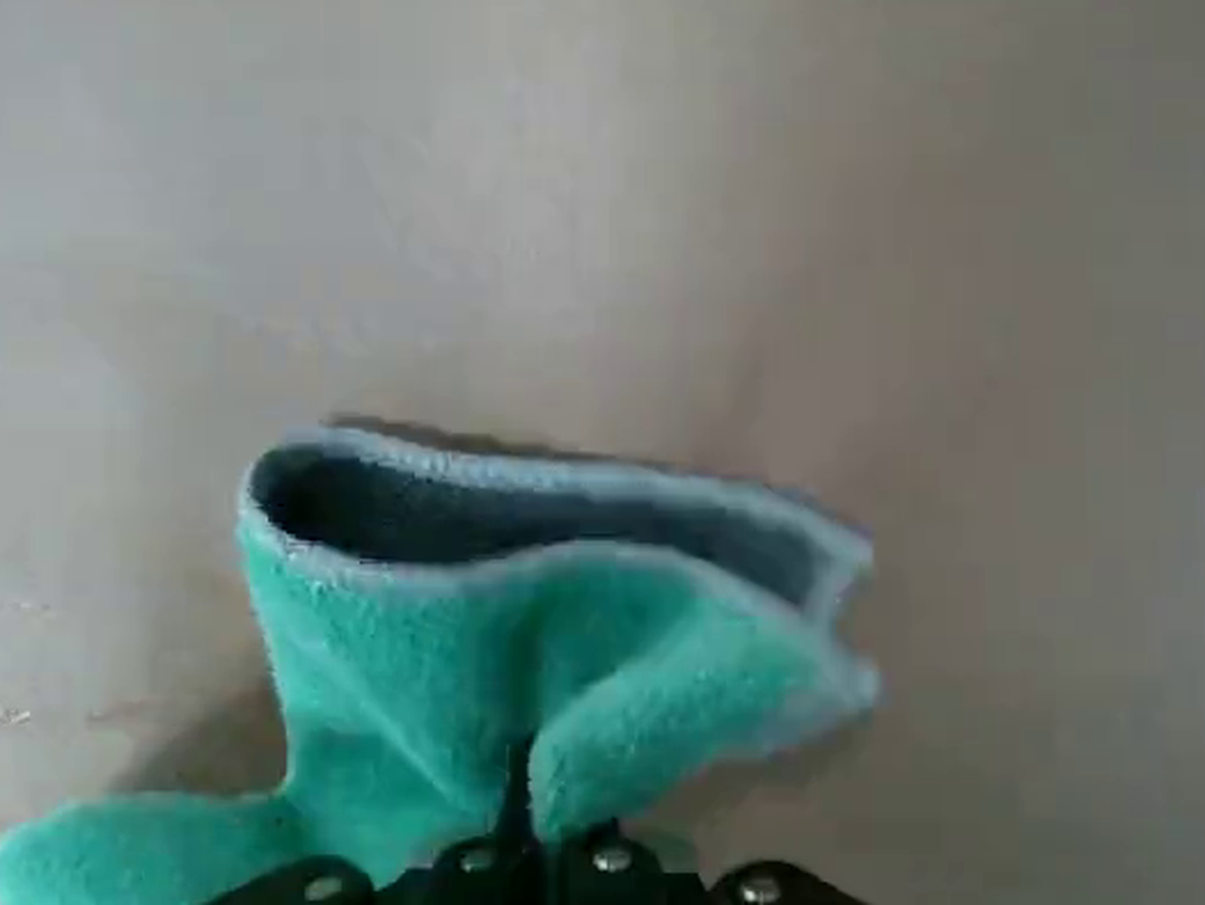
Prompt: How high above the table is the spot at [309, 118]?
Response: 0 millimeters

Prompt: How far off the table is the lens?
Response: 119 millimeters

